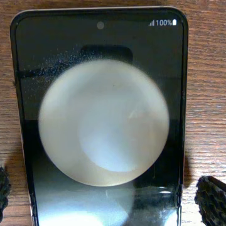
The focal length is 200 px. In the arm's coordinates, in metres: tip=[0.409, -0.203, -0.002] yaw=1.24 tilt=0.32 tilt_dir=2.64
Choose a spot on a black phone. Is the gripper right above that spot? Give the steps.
Black phone: at (101, 125)
Where the gripper would land: (105, 185)
Offset right in the image ≈ -0.002 m
Offset up in the image ≈ 0.029 m
Image right, in the arm's axes = (cos(yaw), sin(yaw)) = (cos(1.24), sin(1.24)) = (0.325, 0.946)
Image up, in the arm's axes = (-sin(yaw), cos(yaw)) = (-0.946, 0.325)
Move = offset right × image right + offset up × image up = -0.002 × (0.325, 0.946) + 0.029 × (-0.946, 0.325) = (-0.028, 0.008) m
New position = tip + move = (0.409, -0.203) + (-0.028, 0.008) = (0.381, -0.195) m
Length of the move = √((-0.028)² + 0.008²) = 0.029 m
Lined up (within 0.02 m)? 0.029 ≥ 0.02, so no
